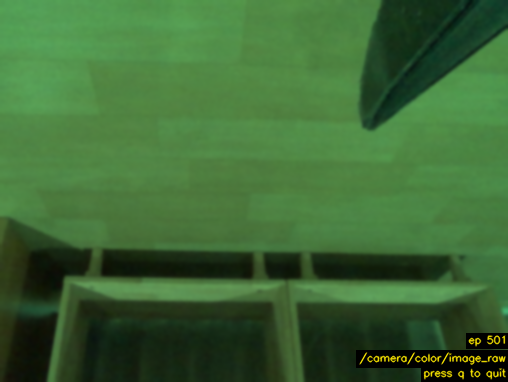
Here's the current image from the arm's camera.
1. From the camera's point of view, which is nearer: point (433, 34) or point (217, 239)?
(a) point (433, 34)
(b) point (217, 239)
(a)
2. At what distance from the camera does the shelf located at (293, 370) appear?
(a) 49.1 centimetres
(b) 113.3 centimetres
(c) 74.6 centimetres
(b)
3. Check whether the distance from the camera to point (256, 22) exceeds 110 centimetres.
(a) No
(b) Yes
(a)
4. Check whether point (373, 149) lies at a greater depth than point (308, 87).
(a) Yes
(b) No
(a)
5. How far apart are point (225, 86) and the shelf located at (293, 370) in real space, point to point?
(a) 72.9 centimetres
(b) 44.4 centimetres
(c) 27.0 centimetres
(a)
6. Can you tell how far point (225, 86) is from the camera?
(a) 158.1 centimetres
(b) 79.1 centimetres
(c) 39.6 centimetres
(b)
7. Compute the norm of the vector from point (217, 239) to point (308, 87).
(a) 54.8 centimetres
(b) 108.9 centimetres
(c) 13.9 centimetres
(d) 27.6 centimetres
(a)
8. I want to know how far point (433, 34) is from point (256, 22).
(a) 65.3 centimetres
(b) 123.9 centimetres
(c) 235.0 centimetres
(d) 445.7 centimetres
(a)
